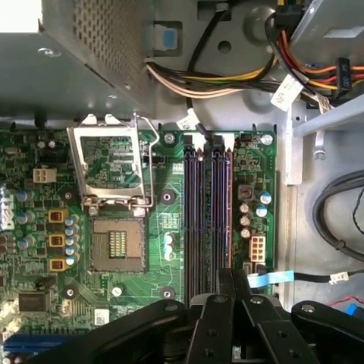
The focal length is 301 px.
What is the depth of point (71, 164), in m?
0.224
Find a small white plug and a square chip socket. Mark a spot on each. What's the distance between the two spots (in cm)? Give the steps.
Small white plug: at (256, 247), depth ~ 21.6 cm
Square chip socket: at (116, 243), depth ~ 22.6 cm
Offset in the image plane ~ 10.4 cm
Depth offset = 22.6 - 21.6 = 1.0 cm
Total distance = sqrt(offset in the image plane**2 + depth offset**2) = sqrt(10.4**2 + 1.0**2) = 10.4 cm
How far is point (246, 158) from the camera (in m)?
0.222
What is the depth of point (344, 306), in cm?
24.2
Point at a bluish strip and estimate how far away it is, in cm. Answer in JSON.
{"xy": [222, 213], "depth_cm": 21.8}
